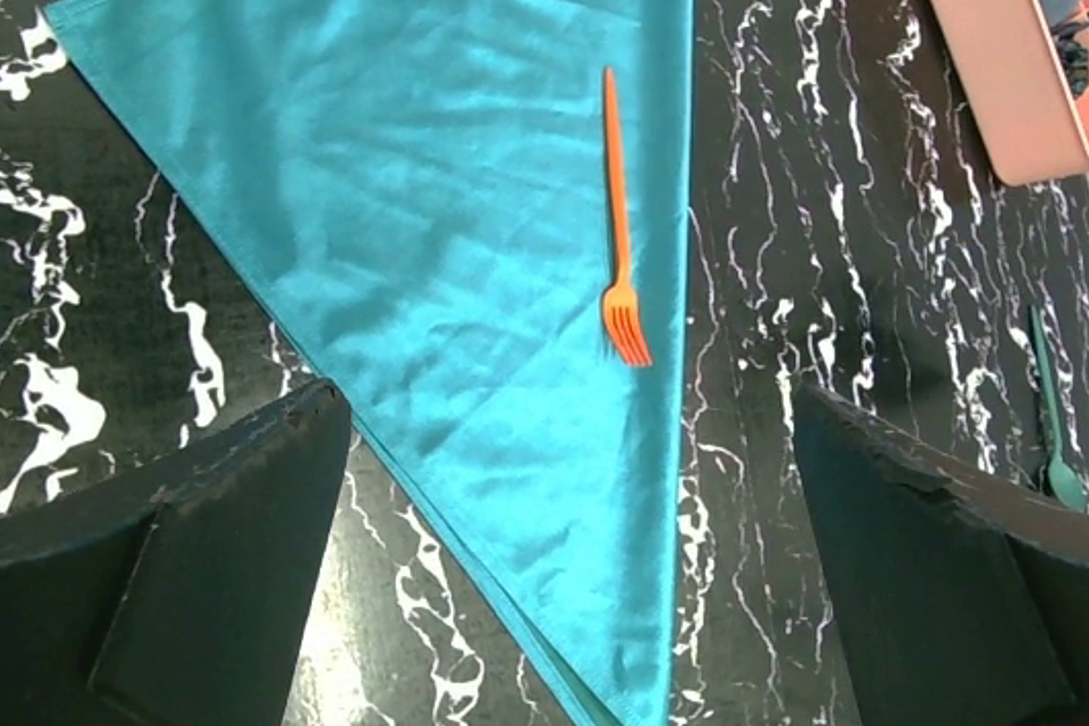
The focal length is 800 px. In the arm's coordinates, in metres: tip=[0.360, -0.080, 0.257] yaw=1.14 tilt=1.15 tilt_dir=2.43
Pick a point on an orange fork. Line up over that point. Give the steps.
Orange fork: pixel (620, 298)
Spot straight below the gripper: (281, 432)
Error right in the image ≈ 0.177 m
Error up in the image ≈ 0.082 m
Image right, in the arm's axes = (cos(yaw), sin(yaw)) = (cos(1.14), sin(1.14)) = (0.418, 0.909)
Image up, in the arm's axes = (-sin(yaw), cos(yaw)) = (-0.909, 0.418)
Move = error right · image right + error up · image up = 0.177 · (0.418, 0.909) + 0.082 · (-0.909, 0.418) = (-0.001, 0.195) m
Goal = tip + move = (0.360, -0.080) + (-0.001, 0.195) = (0.359, 0.115) m
Distance to move = √((-0.001)² + 0.195²) = 0.195 m
Already lined up (within 0.02 m)? 0.195 ≥ 0.02, so no
